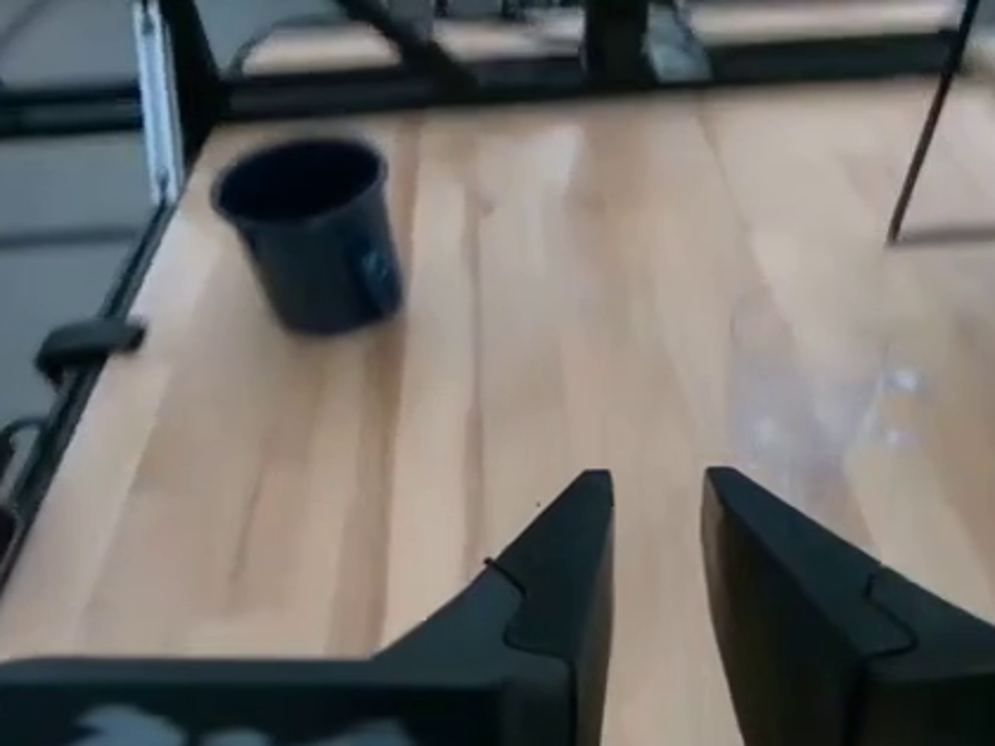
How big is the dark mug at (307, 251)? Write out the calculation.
Real size ~ 12.0 cm
Opposite edges: (292, 140), (319, 332)
Apparent size = sqrt((319 - 292)**2 + (332 - 140)**2) = 194 px
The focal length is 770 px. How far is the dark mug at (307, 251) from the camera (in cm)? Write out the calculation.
Distance = focal length * real size / apparent size = 770 * 12.0 / 194 = 47.6 cm
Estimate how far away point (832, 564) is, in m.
0.074
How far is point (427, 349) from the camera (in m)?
0.466
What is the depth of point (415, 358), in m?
0.461
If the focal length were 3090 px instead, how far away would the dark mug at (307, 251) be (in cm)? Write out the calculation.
Distance = focal length * real size / apparent size = 3090 * 12.0 / 194 = 191.1 cm
